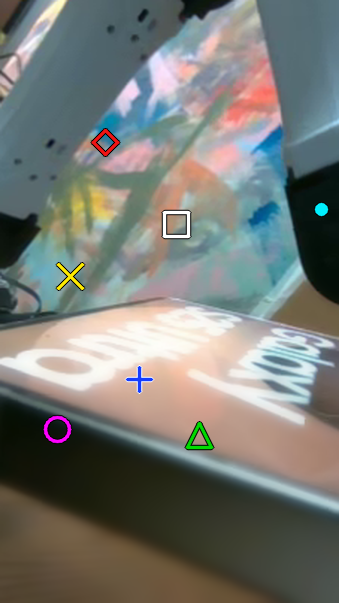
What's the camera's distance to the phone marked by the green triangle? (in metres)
Around 0.038 m.

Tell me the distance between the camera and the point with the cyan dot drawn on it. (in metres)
Around 0.200 m.

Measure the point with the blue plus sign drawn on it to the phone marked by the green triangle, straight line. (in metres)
Around 0.012 m.

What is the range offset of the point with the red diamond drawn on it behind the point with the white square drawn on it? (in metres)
Around 0.233 m.

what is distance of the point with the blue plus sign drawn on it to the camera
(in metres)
Around 0.049 m.

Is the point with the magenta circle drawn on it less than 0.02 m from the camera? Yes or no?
No.

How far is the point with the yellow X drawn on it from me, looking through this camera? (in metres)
Around 1.260 m.

